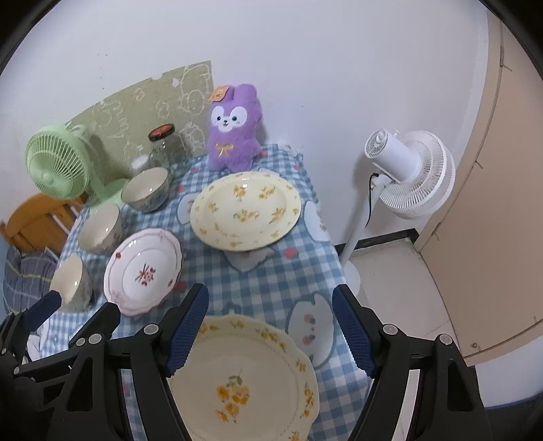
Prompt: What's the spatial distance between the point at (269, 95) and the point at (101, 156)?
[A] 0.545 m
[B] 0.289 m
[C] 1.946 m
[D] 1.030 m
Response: A

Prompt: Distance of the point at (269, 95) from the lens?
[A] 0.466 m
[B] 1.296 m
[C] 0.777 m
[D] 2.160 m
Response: A

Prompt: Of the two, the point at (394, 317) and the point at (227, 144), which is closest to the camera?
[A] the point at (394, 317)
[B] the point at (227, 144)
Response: B

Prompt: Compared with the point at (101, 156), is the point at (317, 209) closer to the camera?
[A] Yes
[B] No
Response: A

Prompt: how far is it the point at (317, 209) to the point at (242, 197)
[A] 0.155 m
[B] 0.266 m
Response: A

